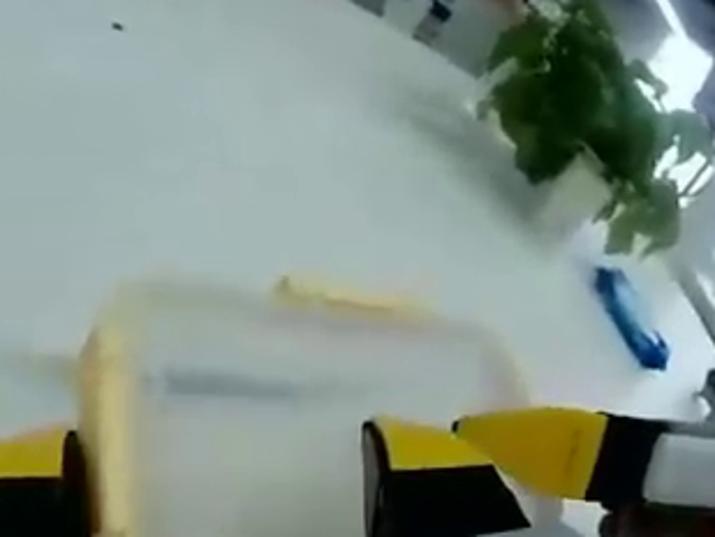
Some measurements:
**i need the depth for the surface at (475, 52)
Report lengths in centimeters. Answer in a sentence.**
Seen from the camera, the surface at (475, 52) lies at a depth of 137.9cm.

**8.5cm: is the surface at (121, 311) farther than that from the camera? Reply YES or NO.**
YES

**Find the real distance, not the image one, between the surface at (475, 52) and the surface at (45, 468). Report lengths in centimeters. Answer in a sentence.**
distance from the surface at (475, 52) to the surface at (45, 468) is roughly 153.6cm

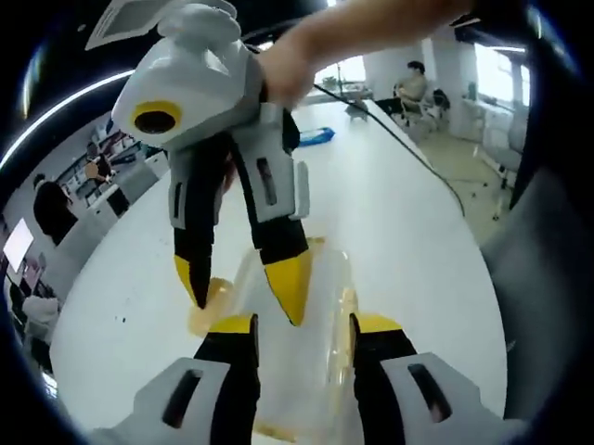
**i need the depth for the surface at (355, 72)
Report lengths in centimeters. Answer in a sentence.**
Seen from the camera, the surface at (355, 72) lies at a depth of 268.7cm.

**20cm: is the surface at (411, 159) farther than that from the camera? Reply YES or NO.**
YES

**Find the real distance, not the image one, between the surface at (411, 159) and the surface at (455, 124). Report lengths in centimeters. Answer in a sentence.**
distance from the surface at (411, 159) to the surface at (455, 124) is roughly 328.5cm

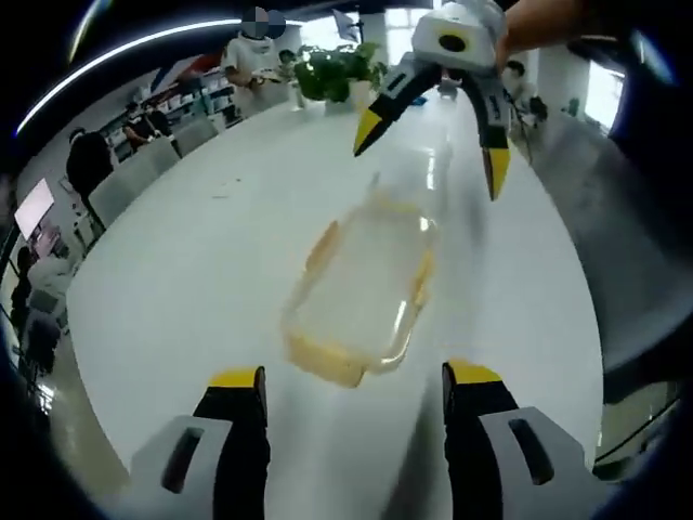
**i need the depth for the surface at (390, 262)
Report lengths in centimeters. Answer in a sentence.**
Seen from the camera, the surface at (390, 262) lies at a depth of 22.4cm.

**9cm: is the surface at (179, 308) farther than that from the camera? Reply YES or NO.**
YES

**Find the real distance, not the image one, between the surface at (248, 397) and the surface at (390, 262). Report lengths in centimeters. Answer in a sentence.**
distance from the surface at (248, 397) to the surface at (390, 262) is roughly 17.8cm

